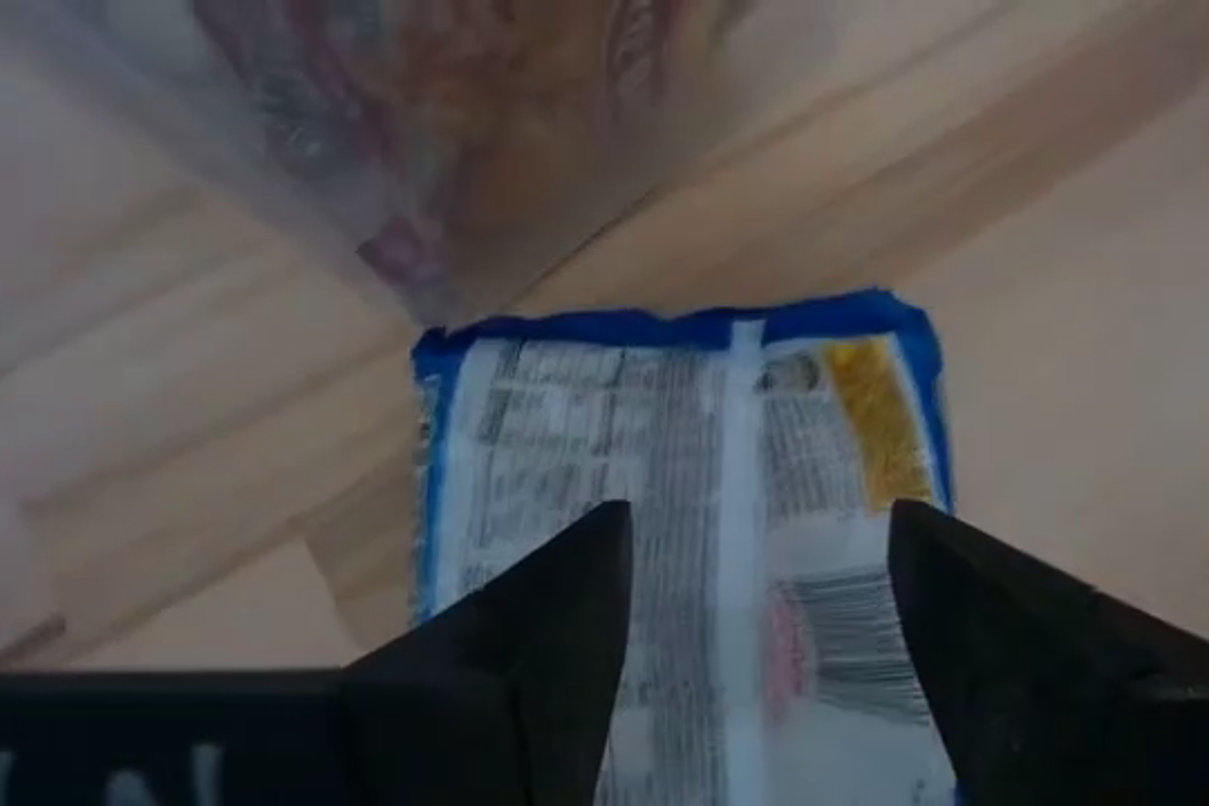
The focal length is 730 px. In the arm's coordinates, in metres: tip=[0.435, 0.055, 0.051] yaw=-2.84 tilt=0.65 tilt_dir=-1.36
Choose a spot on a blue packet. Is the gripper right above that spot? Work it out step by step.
Blue packet: at (688, 504)
Spot straight below the gripper: (748, 555)
Error right in the image ≈ -0.012 m
Error up in the image ≈ 0.009 m
Image right, in the arm's axes = (cos(yaw), sin(yaw)) = (cos(-2.84), sin(-2.84)) = (-0.955, -0.297)
Image up, in the arm's axes = (-sin(yaw), cos(yaw)) = (0.297, -0.955)
Move = error right * image right + error up * image up = -0.012 * (-0.955, -0.297) + 0.009 * (0.297, -0.955) = (0.014, -0.005) m
New position = tip + move = (0.435, 0.055) + (0.014, -0.005) = (0.449, 0.050) m
Length of the move = sqrt(0.014^2 + (-0.005)^2) = 0.015 m
Lined up (within 0.02 m)? 0.015 < 0.02, so yes
